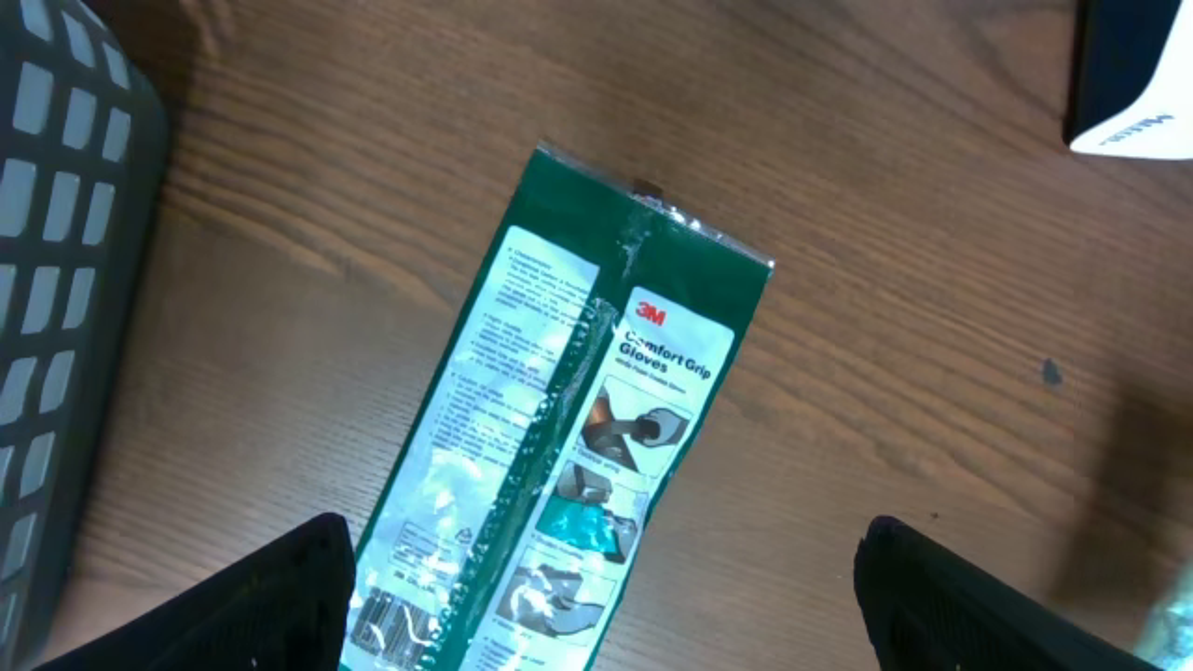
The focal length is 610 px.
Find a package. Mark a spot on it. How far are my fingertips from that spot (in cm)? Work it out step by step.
Where the fingertips would meet: pixel (595, 550), depth ≈ 9.5 cm
Package: pixel (606, 315), depth ≈ 30.6 cm
Forward = object depth - fingertip depth = 30.6 - 9.5 = 21.1 cm
Right of the fingertips ≈ 0.3 cm
Down from the fingertips ≈ -4.4 cm
Distance = sqrt(forward^2 + right^2 + down^2) = sqrt(21.1^2 + 0.3^2 + (-4.4)^2) = 21.6 cm
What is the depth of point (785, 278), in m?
0.326
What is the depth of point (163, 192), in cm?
30.1
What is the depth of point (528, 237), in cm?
30.6
